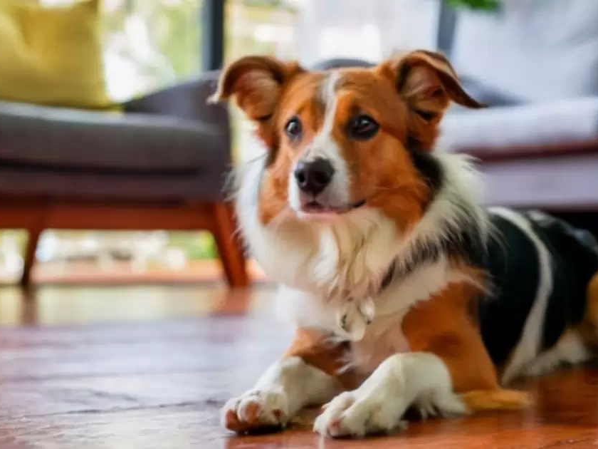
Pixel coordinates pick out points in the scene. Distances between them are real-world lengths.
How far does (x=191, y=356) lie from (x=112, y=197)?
6.71 feet

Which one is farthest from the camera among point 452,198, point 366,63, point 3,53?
point 3,53

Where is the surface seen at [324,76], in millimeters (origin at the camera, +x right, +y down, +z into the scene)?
(51, -295, 1755)

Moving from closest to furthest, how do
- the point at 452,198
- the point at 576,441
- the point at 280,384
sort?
1. the point at 576,441
2. the point at 280,384
3. the point at 452,198

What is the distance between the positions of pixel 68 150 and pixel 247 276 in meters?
1.27

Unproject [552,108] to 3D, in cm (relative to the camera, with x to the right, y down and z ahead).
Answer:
(108, -49, 370)

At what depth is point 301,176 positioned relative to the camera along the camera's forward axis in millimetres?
1567

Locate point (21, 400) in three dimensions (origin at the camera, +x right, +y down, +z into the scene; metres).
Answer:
(-0.49, 0.31, 1.57)

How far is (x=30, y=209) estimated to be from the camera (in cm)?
403

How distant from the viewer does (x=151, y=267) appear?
623cm

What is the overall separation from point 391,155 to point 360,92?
14cm

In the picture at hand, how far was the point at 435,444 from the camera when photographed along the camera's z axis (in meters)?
1.23

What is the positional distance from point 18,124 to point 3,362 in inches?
65.1

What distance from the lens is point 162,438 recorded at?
127 cm

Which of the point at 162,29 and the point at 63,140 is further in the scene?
the point at 162,29

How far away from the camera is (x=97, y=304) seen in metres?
3.64

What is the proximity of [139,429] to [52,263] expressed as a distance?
15.3 feet

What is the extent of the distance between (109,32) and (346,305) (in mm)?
3078

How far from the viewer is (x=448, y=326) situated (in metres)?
1.55

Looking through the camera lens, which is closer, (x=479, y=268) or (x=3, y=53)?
(x=479, y=268)

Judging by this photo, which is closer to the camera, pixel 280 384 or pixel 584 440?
pixel 584 440

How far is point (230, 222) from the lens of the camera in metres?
4.48

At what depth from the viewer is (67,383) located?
5.82ft
